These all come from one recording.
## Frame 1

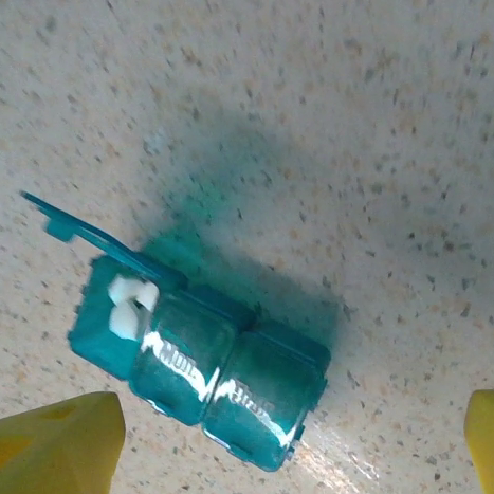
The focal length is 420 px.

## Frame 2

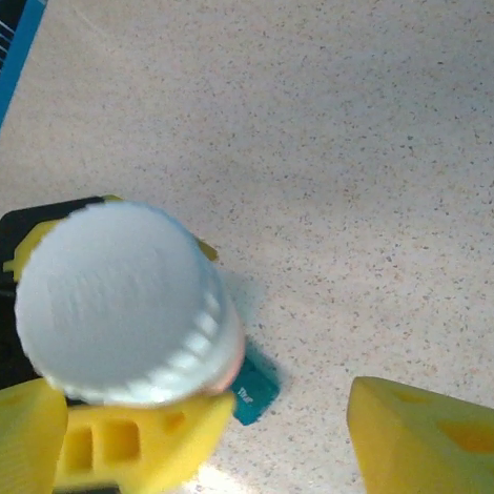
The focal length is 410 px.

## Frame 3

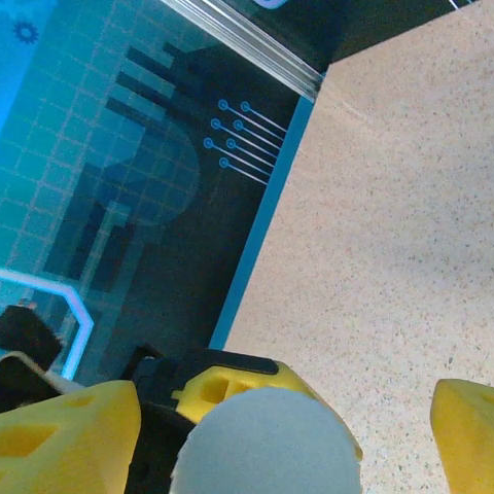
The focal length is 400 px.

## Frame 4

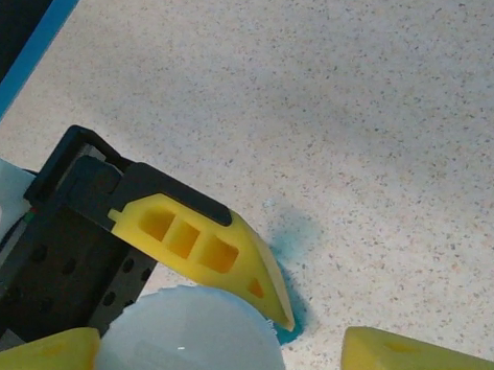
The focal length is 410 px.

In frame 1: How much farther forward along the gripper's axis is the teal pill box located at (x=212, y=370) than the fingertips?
Approx. 1.2 in.
